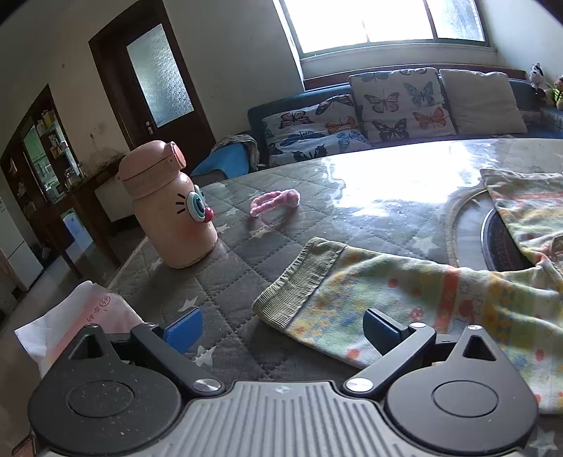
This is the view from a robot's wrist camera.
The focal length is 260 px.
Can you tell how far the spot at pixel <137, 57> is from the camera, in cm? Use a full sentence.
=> The depth of the spot at pixel <137, 57> is 171.6cm.
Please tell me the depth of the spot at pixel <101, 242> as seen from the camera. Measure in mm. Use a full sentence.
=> The spot at pixel <101, 242> has a depth from the camera of 2066mm.
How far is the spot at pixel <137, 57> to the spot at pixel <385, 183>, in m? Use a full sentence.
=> The vector from the spot at pixel <137, 57> to the spot at pixel <385, 183> has a length of 2.721m.
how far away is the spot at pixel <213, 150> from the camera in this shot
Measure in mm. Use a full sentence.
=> Along the camera's viewing axis, the spot at pixel <213, 150> is 1488mm out.
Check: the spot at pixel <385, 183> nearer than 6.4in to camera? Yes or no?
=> no
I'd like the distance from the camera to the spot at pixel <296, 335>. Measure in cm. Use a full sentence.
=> The range from the camera to the spot at pixel <296, 335> is 18.2cm.
